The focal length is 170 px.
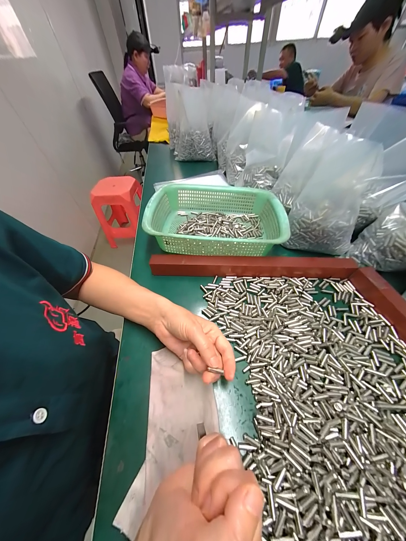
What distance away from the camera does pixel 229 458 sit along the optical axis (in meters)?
0.142

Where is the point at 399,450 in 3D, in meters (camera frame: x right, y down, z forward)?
(0.218, 0.198, 0.192)

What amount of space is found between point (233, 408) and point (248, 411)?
1.9 centimetres

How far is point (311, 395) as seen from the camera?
0.222m

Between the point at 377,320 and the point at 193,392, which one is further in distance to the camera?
the point at 377,320

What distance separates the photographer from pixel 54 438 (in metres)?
0.147

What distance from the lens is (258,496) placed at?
0.371 feet

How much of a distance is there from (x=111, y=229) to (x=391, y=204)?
5.023ft

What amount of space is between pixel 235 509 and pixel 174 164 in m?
0.947

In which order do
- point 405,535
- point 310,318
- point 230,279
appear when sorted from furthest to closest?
point 230,279 → point 310,318 → point 405,535

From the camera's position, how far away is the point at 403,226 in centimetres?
31.0

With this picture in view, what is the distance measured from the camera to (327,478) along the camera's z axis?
16.9 centimetres

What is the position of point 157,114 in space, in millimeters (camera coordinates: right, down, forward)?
(-324, -1117, 1237)

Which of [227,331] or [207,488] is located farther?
[227,331]

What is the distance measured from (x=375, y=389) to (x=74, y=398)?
0.362 meters

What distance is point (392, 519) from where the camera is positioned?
0.160 m

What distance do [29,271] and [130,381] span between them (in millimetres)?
188

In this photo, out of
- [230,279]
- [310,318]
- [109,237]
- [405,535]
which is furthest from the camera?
[109,237]

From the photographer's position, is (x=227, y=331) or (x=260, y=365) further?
(x=227, y=331)

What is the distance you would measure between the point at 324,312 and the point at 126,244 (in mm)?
1479

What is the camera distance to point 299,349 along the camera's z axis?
0.855 ft

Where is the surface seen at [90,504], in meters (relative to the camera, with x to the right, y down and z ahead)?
(-0.159, 0.332, 0.248)

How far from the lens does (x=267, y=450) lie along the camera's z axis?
0.613 ft
